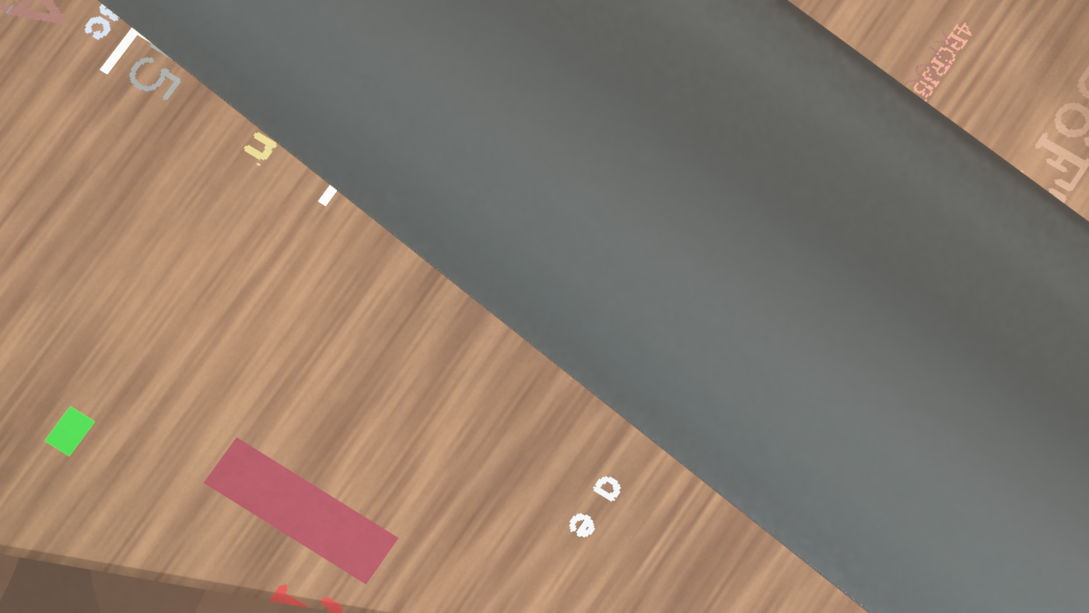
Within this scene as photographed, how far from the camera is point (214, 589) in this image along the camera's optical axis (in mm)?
993

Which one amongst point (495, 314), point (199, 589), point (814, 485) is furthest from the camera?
point (199, 589)

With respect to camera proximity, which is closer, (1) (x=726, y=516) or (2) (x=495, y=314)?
(2) (x=495, y=314)

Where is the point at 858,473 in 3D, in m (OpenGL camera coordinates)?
(0.049, -0.026, -0.661)

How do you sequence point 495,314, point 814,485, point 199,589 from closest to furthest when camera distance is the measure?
point 814,485
point 495,314
point 199,589

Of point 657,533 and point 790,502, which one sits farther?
point 657,533

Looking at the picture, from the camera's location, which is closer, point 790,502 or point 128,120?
point 790,502

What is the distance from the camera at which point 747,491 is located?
68.1cm

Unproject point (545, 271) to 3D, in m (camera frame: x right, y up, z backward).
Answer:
(0.000, 0.006, -0.686)

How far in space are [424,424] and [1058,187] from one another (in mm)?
165

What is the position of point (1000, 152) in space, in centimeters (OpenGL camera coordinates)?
(11.1, 3.8, -103.0)

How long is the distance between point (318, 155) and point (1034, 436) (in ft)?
0.458

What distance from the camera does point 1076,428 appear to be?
647 mm

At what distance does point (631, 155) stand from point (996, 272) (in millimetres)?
62

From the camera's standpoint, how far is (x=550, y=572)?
993mm

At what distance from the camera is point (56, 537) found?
99.9 centimetres

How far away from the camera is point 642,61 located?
681 millimetres

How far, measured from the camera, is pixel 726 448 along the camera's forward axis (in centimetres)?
67.7

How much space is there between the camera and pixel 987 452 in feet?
2.133

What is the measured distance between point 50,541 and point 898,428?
385 mm

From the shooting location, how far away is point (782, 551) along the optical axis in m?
0.993

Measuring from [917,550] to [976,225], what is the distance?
53mm

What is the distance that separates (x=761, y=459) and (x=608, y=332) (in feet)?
0.109
